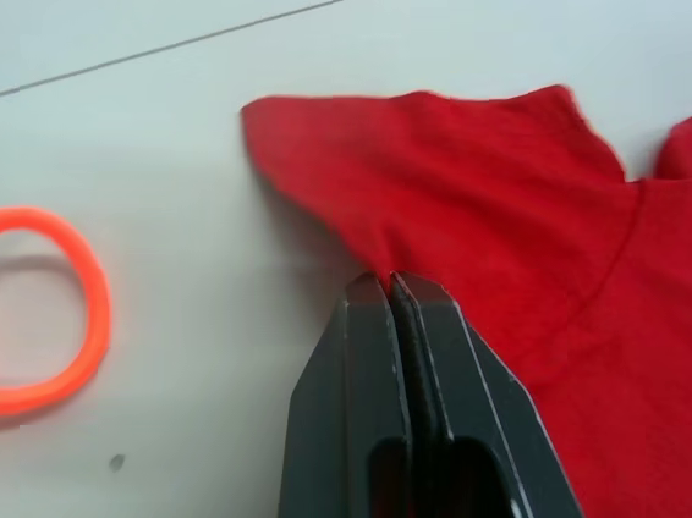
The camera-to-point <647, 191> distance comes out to 0.141 metres.
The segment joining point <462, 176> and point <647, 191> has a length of 0.056 metres.
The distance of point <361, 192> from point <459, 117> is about 0.044 metres.
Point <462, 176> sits 0.134 metres from the camera.
